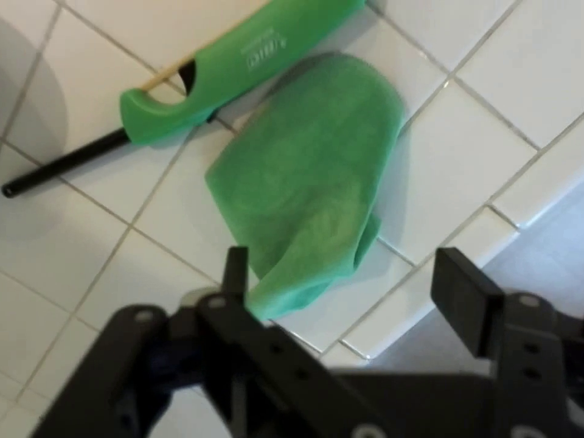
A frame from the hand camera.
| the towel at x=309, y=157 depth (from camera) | 0.293 m |
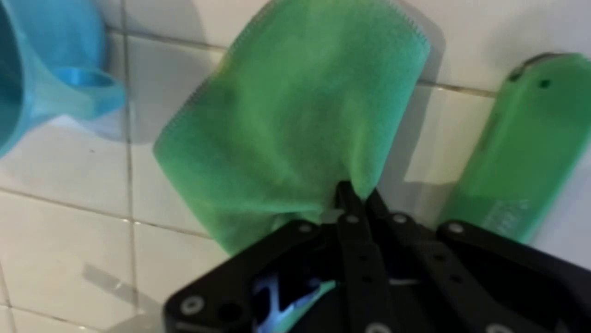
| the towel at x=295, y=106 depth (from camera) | 0.159 m |
